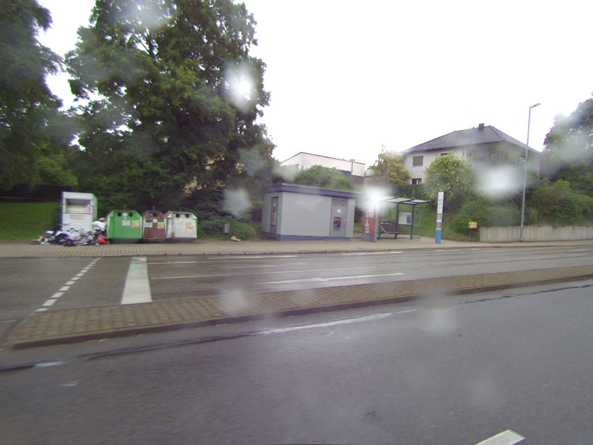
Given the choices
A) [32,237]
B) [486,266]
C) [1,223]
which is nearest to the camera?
[486,266]

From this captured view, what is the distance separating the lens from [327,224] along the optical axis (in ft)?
78.9

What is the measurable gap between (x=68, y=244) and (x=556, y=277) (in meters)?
17.8

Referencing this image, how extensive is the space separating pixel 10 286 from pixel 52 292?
1.07m

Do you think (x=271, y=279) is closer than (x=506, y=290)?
No

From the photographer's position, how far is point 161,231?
1831cm

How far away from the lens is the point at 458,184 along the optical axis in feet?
96.4

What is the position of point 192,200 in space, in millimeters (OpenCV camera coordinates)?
(-6960, -1456, 24907)

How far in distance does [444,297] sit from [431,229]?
79.8ft

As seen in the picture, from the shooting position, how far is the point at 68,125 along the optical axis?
19.3 metres

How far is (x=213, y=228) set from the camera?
21.8 meters

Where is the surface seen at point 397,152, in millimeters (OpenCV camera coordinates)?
(13420, -8865, 47728)

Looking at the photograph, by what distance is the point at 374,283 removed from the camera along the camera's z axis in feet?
25.7

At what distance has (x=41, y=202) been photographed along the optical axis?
30.8m

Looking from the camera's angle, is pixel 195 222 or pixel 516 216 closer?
pixel 195 222

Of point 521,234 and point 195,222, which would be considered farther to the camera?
point 521,234

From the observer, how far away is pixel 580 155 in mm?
34858

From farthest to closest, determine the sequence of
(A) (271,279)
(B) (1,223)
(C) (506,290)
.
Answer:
1. (B) (1,223)
2. (A) (271,279)
3. (C) (506,290)

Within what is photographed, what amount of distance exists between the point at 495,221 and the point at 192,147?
2272cm

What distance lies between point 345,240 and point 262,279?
46.3 ft

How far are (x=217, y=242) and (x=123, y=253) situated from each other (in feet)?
16.5

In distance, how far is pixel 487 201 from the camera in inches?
1097

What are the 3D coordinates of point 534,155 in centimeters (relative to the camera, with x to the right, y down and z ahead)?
(2971, -799, 4408)
